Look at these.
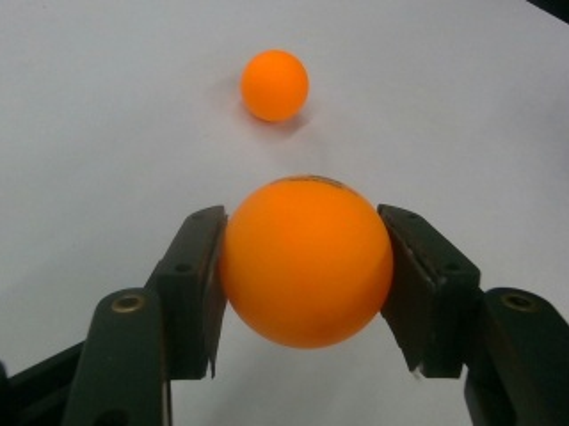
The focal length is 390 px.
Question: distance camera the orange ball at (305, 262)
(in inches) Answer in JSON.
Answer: {"value_in": 2.6}

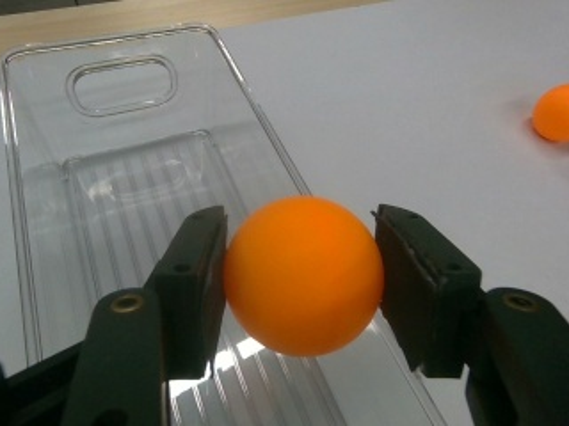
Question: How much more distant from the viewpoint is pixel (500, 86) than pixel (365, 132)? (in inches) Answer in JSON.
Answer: {"value_in": 2.0}

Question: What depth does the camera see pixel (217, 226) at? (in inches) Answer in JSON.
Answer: {"value_in": 3.6}

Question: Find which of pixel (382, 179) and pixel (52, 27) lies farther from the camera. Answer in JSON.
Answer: {"value": "pixel (52, 27)"}

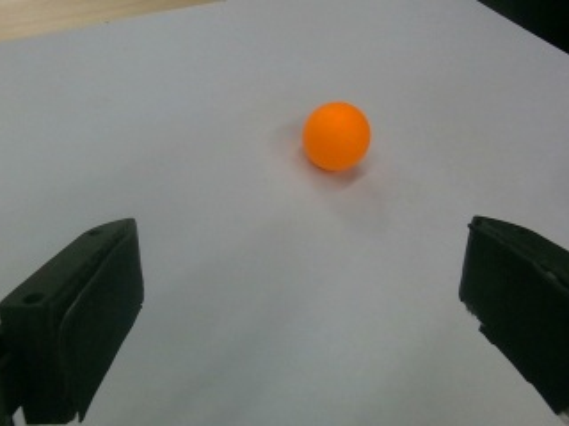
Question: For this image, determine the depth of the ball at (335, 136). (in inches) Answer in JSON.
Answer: {"value_in": 8.5}

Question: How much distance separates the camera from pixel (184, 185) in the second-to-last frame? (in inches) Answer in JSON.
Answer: {"value_in": 8.9}

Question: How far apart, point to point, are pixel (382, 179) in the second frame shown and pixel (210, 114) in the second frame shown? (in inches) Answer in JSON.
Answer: {"value_in": 4.9}

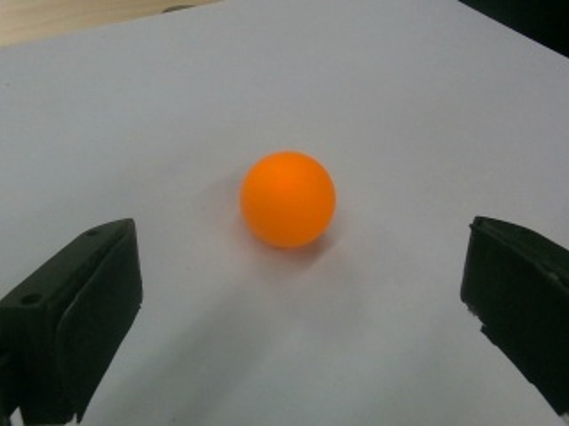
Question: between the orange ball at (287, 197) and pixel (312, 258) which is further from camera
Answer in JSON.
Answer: {"value": "pixel (312, 258)"}

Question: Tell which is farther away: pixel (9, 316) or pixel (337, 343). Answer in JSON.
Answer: {"value": "pixel (337, 343)"}

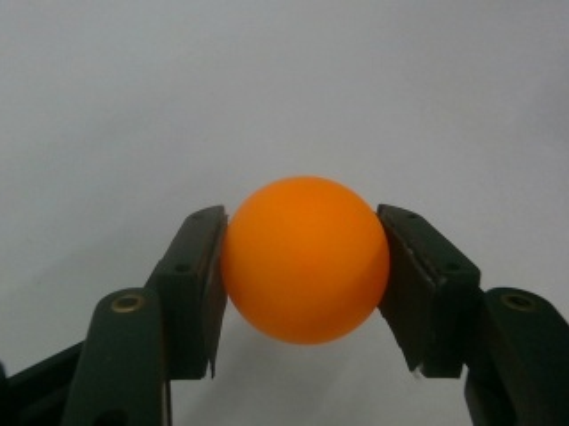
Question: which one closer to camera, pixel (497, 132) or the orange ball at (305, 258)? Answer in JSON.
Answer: {"value": "orange ball at (305, 258)"}

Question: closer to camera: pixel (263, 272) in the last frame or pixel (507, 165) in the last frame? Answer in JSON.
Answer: {"value": "pixel (263, 272) in the last frame"}

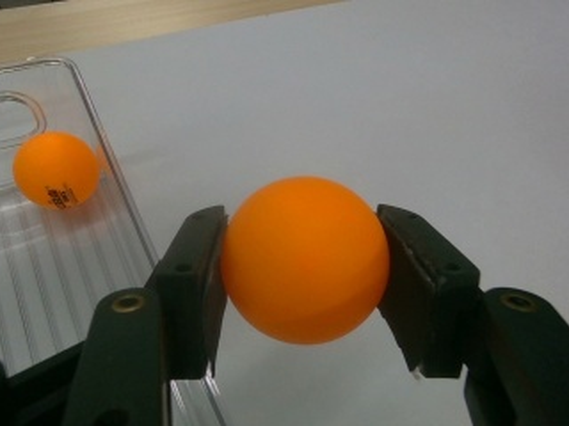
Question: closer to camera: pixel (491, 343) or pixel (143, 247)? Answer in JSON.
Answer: {"value": "pixel (491, 343)"}

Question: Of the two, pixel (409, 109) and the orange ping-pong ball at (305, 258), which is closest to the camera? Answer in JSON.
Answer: {"value": "orange ping-pong ball at (305, 258)"}

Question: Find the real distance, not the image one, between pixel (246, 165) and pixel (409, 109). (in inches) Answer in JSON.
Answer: {"value_in": 6.0}

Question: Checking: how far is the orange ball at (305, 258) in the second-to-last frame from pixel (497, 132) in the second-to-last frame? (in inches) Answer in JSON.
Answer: {"value_in": 8.3}

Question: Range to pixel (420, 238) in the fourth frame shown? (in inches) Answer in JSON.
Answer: {"value_in": 7.5}

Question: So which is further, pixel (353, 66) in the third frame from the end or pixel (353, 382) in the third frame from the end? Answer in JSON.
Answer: {"value": "pixel (353, 66) in the third frame from the end"}

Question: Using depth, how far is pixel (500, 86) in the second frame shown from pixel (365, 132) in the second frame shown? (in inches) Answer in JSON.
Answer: {"value_in": 5.5}

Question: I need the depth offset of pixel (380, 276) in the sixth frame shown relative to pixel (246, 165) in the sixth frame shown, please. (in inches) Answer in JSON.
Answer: {"value_in": -6.8}

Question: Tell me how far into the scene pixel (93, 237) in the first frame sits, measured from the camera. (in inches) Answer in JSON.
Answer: {"value_in": 6.8}

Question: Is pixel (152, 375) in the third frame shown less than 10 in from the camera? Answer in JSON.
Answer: {"value": true}

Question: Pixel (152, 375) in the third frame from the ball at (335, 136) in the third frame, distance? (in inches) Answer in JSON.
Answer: {"value_in": 5.9}

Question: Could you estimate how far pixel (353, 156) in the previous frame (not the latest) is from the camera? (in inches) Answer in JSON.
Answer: {"value_in": 7.8}

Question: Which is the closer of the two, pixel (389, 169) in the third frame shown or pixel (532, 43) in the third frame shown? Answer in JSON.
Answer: {"value": "pixel (389, 169) in the third frame shown"}

